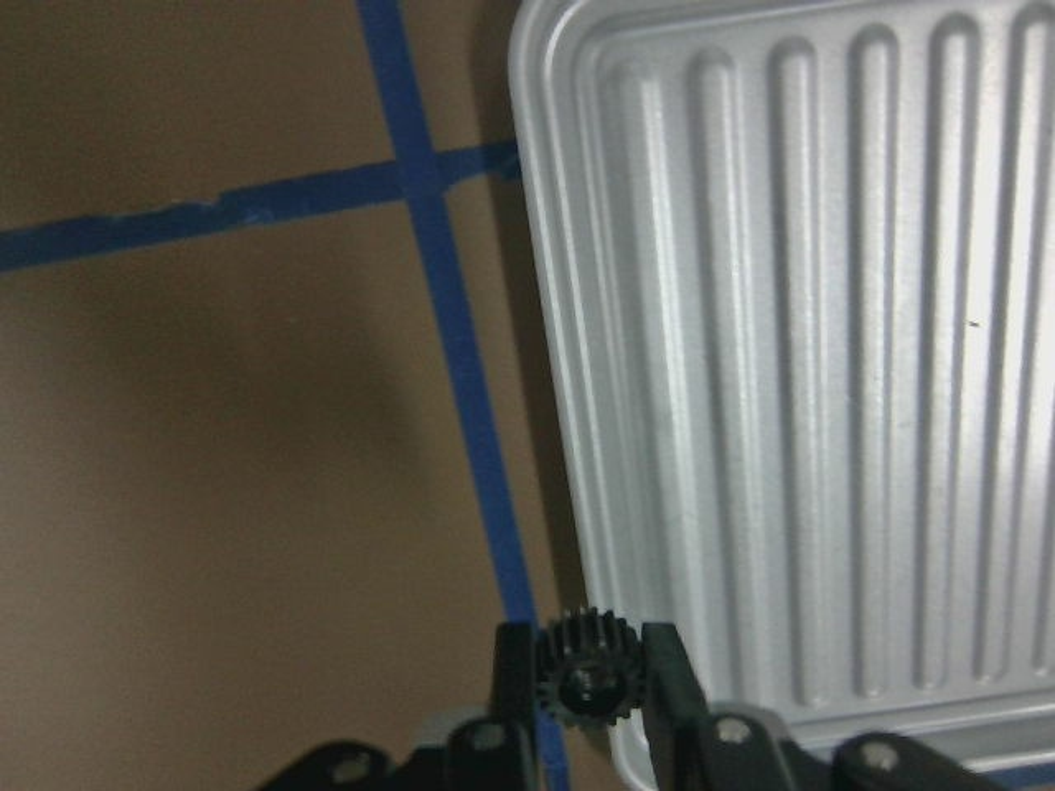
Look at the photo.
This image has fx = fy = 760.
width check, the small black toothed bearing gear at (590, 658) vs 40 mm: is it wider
no

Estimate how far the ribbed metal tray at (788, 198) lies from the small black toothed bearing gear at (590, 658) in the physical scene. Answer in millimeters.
Estimated: 125 mm.

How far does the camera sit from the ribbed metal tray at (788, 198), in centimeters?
Roughly 19.5 cm from the viewpoint.

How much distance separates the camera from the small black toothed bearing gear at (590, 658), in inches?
Around 5.7 in.

